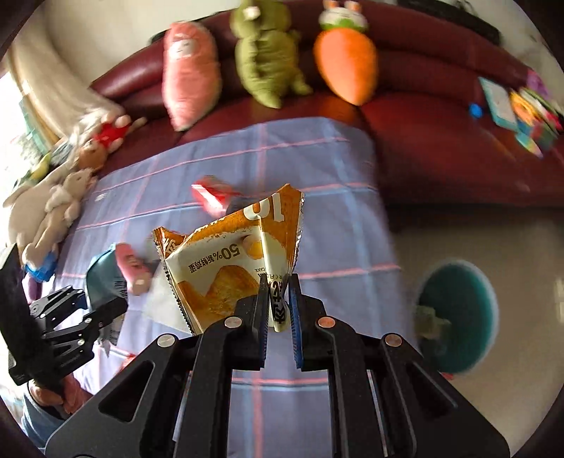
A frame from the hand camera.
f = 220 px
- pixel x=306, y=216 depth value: 35.9 centimeters
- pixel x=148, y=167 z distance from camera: 55.1 centimeters
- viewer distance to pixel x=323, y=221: 34.7 centimeters
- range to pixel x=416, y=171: 49.5 centimeters
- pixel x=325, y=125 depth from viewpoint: 49.4 centimeters
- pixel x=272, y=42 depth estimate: 56.2 centimeters
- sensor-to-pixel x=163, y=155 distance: 56.6 centimeters
